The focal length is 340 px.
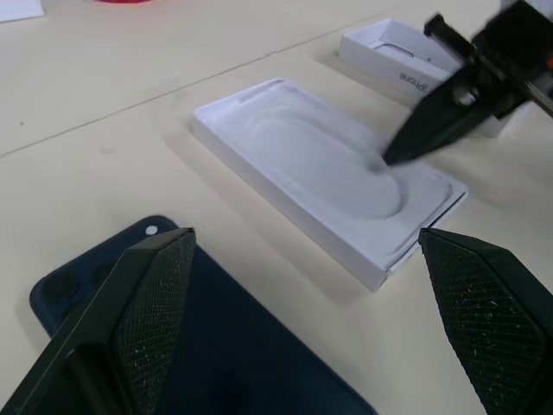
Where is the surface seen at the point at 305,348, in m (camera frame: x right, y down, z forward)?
(0.013, 0.063, 0.152)

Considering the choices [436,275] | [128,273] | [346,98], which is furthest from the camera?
[346,98]

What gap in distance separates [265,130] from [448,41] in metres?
0.14

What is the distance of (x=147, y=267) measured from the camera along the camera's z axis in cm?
7.1

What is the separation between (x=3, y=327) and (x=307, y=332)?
14.1 cm

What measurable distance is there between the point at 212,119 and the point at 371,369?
0.669ft

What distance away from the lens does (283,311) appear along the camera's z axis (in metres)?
0.17

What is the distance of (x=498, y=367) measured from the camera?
0.07m

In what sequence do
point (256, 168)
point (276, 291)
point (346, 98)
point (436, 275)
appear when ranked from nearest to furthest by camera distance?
point (436, 275)
point (276, 291)
point (256, 168)
point (346, 98)

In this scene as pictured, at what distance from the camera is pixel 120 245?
6.93 inches

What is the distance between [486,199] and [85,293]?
24.9cm

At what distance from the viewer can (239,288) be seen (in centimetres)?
16.8

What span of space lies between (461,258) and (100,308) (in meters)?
0.08

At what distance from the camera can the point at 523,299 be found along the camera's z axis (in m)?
0.06

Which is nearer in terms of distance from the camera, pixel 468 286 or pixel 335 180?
pixel 468 286

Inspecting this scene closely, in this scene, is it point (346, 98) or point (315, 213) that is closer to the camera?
point (315, 213)

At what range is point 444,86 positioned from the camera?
0.671 ft

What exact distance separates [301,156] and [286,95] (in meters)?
0.08

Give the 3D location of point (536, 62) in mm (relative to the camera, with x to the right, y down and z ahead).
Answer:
(134, -76, 173)

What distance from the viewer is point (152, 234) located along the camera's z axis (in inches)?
7.23

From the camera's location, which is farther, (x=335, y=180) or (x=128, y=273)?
(x=335, y=180)

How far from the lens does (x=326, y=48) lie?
1.269ft

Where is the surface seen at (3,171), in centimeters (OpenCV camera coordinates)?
(-18.0, -2.5, 22.0)
